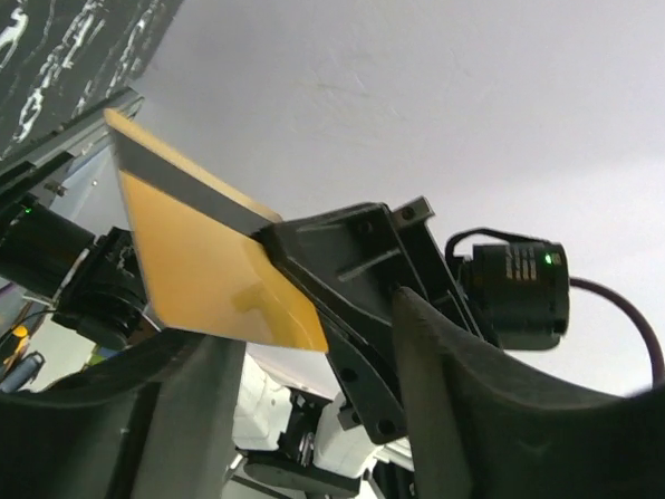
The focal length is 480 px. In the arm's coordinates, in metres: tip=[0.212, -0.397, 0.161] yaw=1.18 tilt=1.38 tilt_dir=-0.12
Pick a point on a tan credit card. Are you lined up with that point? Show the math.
Tan credit card: pixel (223, 295)
Spot straight below the gripper: (261, 260)
Error right in the image ≈ -0.001 m
Error up in the image ≈ 0.022 m, after correcting for the viewing angle (in raw pixels, the point is below the landing spot)
Image right, in the arm's axes = (cos(yaw), sin(yaw)) = (cos(1.18), sin(1.18)) = (0.381, 0.925)
Image up, in the arm's axes = (-sin(yaw), cos(yaw)) = (-0.925, 0.381)
Move = error right * image right + error up * image up = -0.001 * (0.381, 0.925) + 0.022 * (-0.925, 0.381) = (-0.021, 0.007) m
Goal = tip + move = (0.212, -0.397) + (-0.021, 0.007) = (0.191, -0.390) m
Distance to move = sqrt((-0.021)^2 + 0.007^2) = 0.022 m
Lined up (within 0.02 m)? 0.022 >= 0.02, so no
